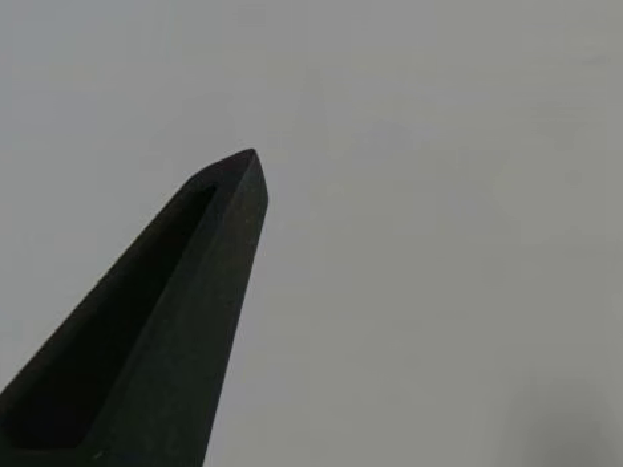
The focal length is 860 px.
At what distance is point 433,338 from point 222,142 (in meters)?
0.121

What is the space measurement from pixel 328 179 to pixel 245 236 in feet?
0.550

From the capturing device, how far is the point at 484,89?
1.052 ft

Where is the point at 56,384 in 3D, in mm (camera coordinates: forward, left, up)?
(97, 25, -15)

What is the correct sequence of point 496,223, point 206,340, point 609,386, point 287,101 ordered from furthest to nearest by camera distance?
point 287,101 > point 496,223 > point 609,386 > point 206,340

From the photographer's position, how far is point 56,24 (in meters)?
0.396

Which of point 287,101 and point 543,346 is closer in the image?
point 543,346

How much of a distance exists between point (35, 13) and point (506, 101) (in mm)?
213

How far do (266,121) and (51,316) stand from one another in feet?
0.336

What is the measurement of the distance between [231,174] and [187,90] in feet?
0.736

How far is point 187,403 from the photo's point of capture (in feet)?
0.345

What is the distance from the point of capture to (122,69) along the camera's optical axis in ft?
1.194

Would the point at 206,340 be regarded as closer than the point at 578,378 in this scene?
Yes

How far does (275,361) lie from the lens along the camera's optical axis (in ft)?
0.792

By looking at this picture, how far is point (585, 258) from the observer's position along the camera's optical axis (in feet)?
0.821

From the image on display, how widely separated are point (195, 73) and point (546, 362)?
0.636 ft

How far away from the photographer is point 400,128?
12.19 inches

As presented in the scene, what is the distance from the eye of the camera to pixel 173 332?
0.102 metres

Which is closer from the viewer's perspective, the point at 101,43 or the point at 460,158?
the point at 460,158

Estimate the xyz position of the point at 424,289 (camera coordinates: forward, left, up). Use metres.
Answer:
(0.252, -0.033, -0.017)

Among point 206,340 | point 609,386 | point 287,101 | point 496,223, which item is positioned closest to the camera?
point 206,340

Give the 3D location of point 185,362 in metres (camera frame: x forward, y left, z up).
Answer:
(0.105, 0.014, -0.015)

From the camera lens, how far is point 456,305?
245mm
